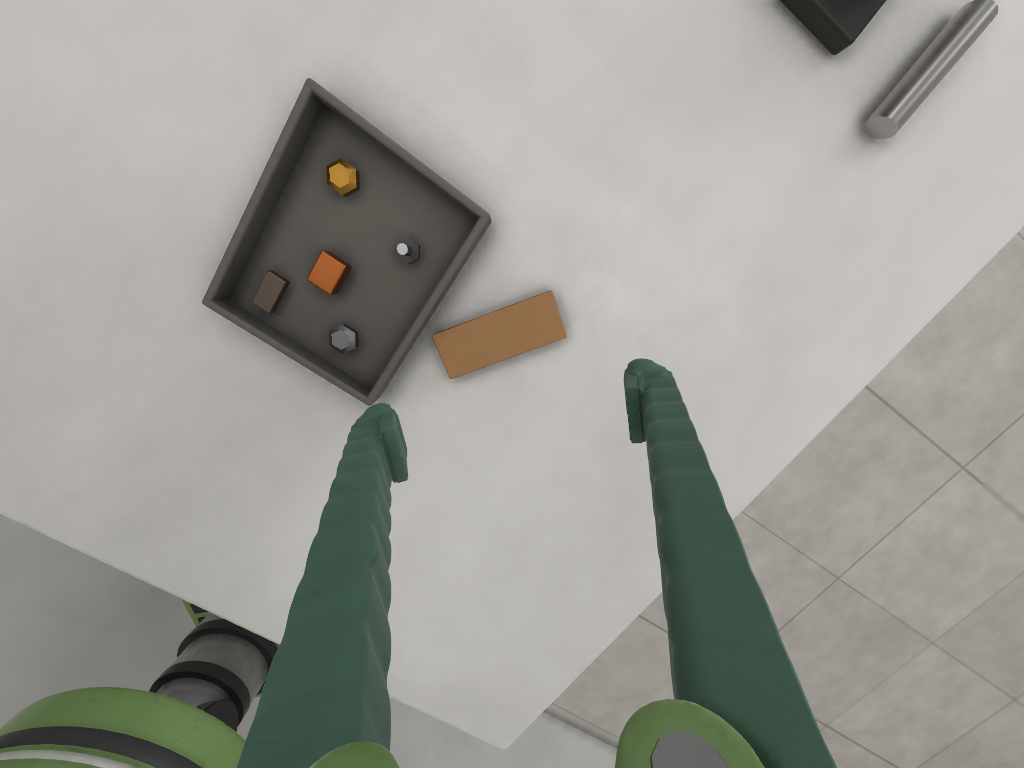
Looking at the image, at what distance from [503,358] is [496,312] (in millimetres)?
47

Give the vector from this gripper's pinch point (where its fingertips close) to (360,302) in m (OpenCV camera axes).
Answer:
(-0.152, -0.099, 0.130)

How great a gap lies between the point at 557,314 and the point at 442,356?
0.125m

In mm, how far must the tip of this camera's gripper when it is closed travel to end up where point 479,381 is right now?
164

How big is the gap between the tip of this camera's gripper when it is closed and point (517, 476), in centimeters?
21.1

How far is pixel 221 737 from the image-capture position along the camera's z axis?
1.430 feet

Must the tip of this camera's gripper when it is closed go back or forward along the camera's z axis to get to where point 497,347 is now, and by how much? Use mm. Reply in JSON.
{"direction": "forward", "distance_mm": 137}

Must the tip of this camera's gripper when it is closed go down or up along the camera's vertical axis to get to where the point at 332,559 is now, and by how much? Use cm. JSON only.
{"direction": "down", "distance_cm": 3.2}

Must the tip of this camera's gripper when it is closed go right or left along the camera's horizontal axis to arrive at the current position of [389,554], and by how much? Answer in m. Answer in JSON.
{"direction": "left", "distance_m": 0.045}

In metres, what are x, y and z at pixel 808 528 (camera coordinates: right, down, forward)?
(1.141, 0.556, 1.393)

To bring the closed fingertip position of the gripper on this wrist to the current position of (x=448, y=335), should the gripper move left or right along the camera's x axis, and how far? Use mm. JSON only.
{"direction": "left", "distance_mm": 65}

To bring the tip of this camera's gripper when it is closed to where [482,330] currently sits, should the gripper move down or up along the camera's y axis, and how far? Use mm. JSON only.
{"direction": "up", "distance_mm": 71}

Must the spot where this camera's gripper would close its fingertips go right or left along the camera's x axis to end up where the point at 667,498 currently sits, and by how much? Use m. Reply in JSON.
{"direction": "right", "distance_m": 0.043}

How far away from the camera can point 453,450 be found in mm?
414

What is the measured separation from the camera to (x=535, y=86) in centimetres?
32.1

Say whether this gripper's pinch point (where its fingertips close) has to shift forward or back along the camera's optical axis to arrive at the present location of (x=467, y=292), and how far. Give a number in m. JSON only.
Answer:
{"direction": "forward", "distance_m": 0.134}

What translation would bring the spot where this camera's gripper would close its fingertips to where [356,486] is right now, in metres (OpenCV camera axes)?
(-0.061, 0.023, -0.093)

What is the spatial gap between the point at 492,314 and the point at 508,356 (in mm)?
46

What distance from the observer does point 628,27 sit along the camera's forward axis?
31.0 cm

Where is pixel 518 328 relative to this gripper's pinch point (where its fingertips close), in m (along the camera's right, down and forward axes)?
(0.006, -0.073, 0.133)
